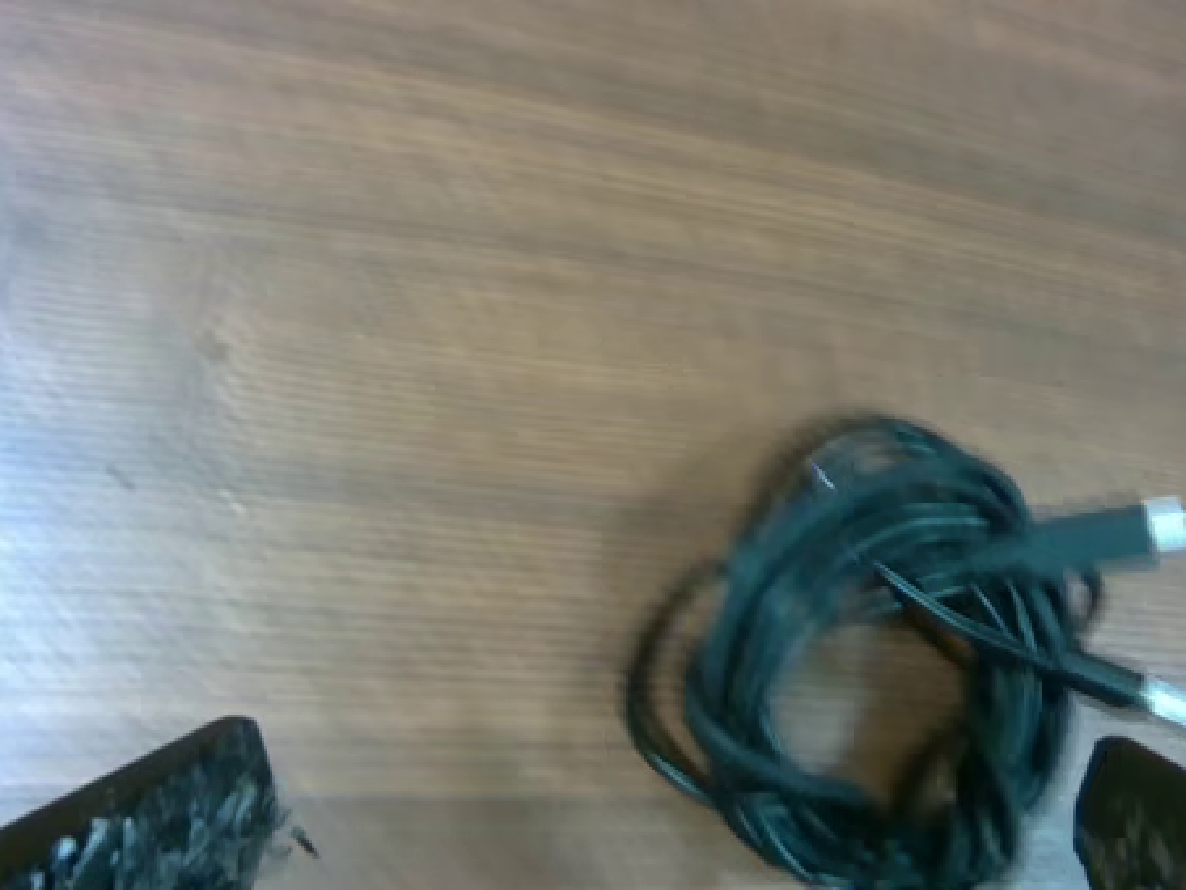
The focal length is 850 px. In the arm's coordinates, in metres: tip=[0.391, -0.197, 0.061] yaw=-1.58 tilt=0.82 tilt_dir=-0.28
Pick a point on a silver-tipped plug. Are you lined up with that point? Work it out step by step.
Silver-tipped plug: at (1176, 705)
Where the gripper would land if it went straight down: (576, 765)
Gap right in the picture ≈ 0.097 m
Gap up in the picture ≈ 0.011 m
Picture right, in the arm's axes = (cos(yaw), sin(yaw)) = (cos(-1.58), sin(-1.58)) = (-0.009, -1.000)
Picture up, in the arm's axes = (-sin(yaw), cos(yaw)) = (1.000, -0.009)
Move = gap right × picture right + gap up × picture up = 0.097 × (-0.009, -1.000) + 0.011 × (1.000, -0.009) = (0.010, -0.097) m
Target = tip + move = (0.391, -0.197) + (0.010, -0.097) = (0.401, -0.294) m
Length of the move = √(0.010² + (-0.097)²) = 0.098 m
Lined up (within 0.02 m)? 0.098 ≥ 0.02, so no
